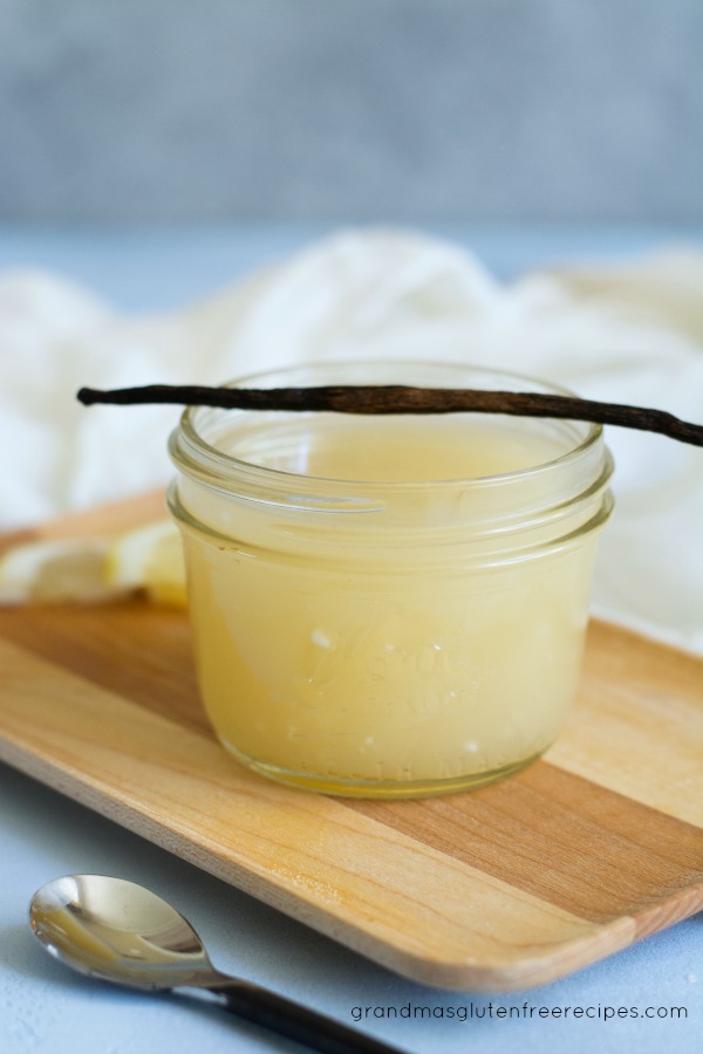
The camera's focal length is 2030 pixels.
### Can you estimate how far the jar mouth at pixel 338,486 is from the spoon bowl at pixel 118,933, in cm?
9.1

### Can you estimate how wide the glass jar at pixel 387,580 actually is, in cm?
8.4

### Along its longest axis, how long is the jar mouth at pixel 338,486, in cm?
8.7

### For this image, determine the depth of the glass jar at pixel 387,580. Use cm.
38.3

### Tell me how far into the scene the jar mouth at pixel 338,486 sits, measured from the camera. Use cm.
38.1

